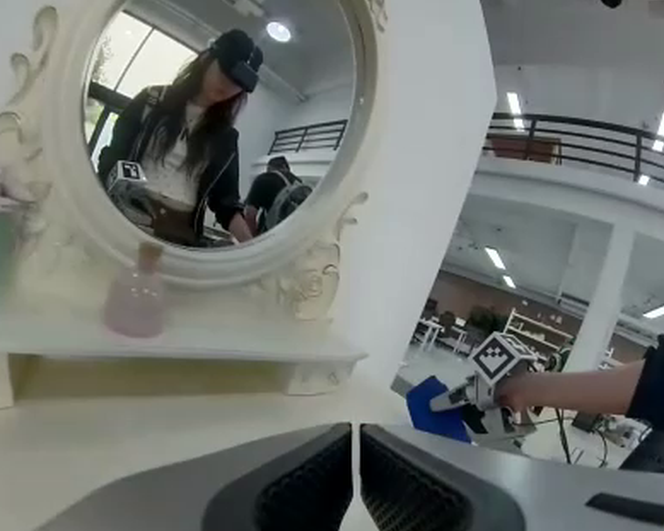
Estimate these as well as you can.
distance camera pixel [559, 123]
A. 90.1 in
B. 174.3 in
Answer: A
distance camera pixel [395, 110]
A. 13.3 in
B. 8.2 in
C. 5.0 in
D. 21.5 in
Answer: D
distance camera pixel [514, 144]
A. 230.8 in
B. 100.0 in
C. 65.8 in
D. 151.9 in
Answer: B
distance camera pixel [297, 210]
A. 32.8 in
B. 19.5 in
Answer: B
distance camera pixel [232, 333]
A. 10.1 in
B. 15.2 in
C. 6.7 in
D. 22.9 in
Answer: B
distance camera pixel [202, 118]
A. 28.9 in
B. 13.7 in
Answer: B
